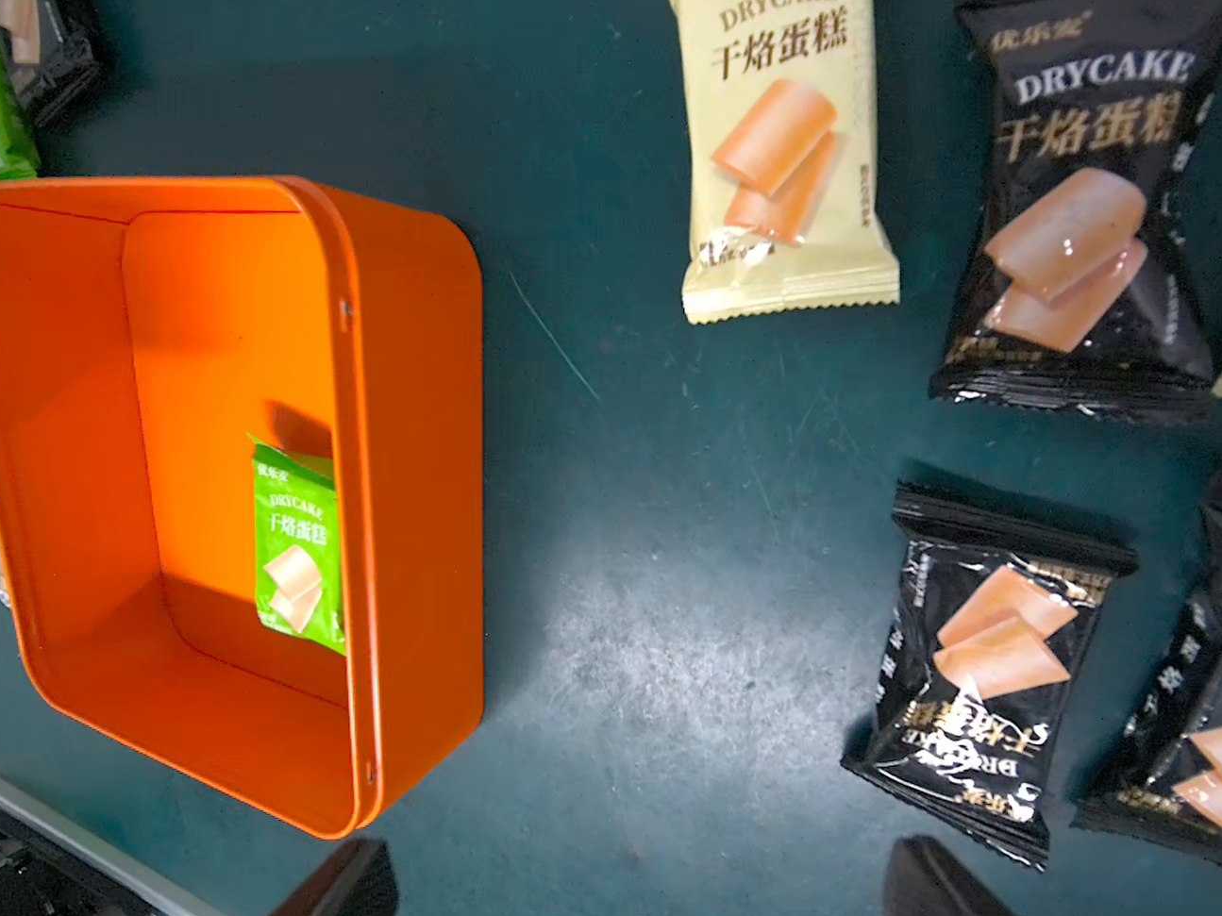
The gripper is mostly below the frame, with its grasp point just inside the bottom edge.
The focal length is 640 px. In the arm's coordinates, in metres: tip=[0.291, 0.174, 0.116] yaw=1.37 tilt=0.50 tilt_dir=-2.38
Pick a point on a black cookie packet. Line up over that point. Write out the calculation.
Black cookie packet: pixel (1004, 584)
Where the gripper would land: (781, 638)
Error right in the picture ≈ 0.055 m
Error up in the picture ≈ 0.026 m
Picture right, in the arm's axes = (cos(yaw), sin(yaw)) = (cos(1.37), sin(1.37)) = (0.199, 0.980)
Picture up, in the arm's axes = (-sin(yaw), cos(yaw)) = (-0.980, 0.199)
Move = error right · picture right + error up · picture up = 0.055 · (0.199, 0.980) + 0.026 · (-0.980, 0.199) = (-0.015, 0.059) m
New position = tip + move = (0.291, 0.174) + (-0.015, 0.059) = (0.276, 0.233) m
Length of the move = √((-0.015)² + 0.059²) = 0.061 m
Already lined up (within 0.02 m)? 0.061 ≥ 0.02, so no
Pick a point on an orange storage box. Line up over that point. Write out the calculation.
Orange storage box: pixel (180, 316)
Where the gripper would land: (781, 638)
Error right in the picture ≈ -0.253 m
Error up in the picture ≈ 0.099 m
Picture right, in the arm's axes = (cos(yaw), sin(yaw)) = (cos(1.37), sin(1.37)) = (0.199, 0.980)
Picture up, in the arm's axes = (-sin(yaw), cos(yaw)) = (-0.980, 0.199)
Move = error right · picture right + error up · picture up = -0.253 · (0.199, 0.980) + 0.099 · (-0.980, 0.199) = (-0.147, -0.228) m
New position = tip + move = (0.291, 0.174) + (-0.147, -0.228) = (0.144, -0.054) m
Length of the move = √((-0.147)² + (-0.228)²) = 0.271 m
Already lined up (within 0.02 m)? 0.271 ≥ 0.02, so no
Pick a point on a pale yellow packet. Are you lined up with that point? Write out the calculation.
Pale yellow packet: pixel (778, 33)
Where the gripper would land: (781, 638)
Error right in the picture ≈ -0.004 m
Error up in the picture ≈ 0.145 m
Picture right, in the arm's axes = (cos(yaw), sin(yaw)) = (cos(1.37), sin(1.37)) = (0.199, 0.980)
Picture up, in the arm's axes = (-sin(yaw), cos(yaw)) = (-0.980, 0.199)
Move = error right · picture right + error up · picture up = -0.004 · (0.199, 0.980) + 0.145 · (-0.980, 0.199) = (-0.143, 0.025) m
New position = tip + move = (0.291, 0.174) + (-0.143, 0.025) = (0.148, 0.199) m
Length of the move = √((-0.143)² + 0.025²) = 0.145 m
Lined up (within 0.02 m)? 0.145 ≥ 0.02, so no
